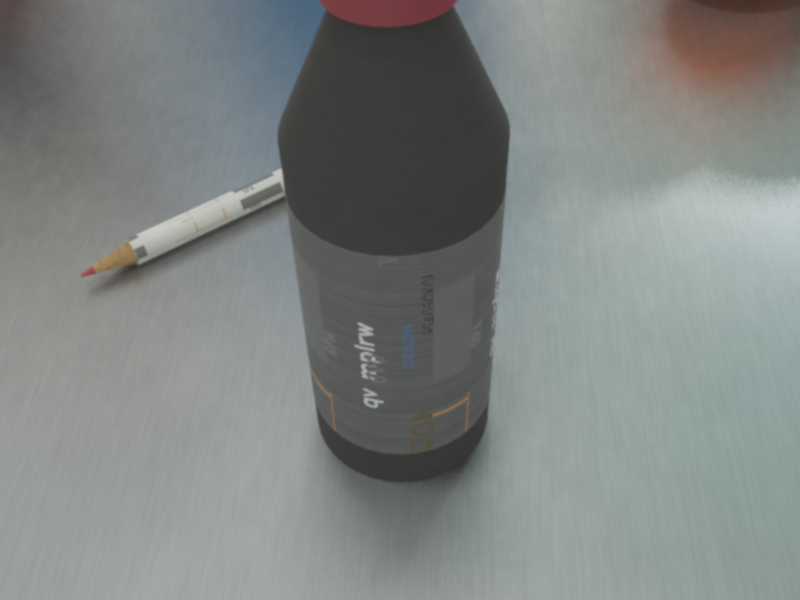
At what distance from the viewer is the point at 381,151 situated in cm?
19.8

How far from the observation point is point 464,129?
202mm

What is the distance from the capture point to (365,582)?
0.261m

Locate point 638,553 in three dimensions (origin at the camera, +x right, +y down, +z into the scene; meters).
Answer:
(0.067, 0.071, 0.265)

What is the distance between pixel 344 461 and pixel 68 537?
0.082m

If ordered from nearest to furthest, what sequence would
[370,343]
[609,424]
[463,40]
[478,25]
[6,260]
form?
[463,40], [370,343], [609,424], [6,260], [478,25]

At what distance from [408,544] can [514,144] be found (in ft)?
0.621

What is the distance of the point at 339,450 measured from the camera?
28.4cm

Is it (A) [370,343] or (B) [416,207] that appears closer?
(B) [416,207]

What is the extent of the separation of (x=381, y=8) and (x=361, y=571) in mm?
155

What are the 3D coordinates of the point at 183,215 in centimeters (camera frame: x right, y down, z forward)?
(-8.1, -3.2, 35.2)

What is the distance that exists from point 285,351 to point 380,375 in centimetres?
8.0

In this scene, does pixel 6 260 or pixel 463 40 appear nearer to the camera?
pixel 463 40

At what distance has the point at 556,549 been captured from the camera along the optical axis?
0.875 ft

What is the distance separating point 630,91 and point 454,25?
9.50 inches

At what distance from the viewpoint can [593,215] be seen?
36.2 cm

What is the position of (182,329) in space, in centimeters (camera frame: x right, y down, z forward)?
(-7.5, 1.0, 32.7)

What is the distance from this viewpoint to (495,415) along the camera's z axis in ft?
0.981

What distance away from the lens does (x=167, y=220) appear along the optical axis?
366 millimetres

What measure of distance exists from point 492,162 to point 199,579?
0.468 feet

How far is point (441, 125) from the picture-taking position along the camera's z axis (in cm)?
19.9

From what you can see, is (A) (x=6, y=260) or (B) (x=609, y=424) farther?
(A) (x=6, y=260)

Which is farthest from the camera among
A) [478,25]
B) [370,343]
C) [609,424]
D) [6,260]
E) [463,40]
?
[478,25]
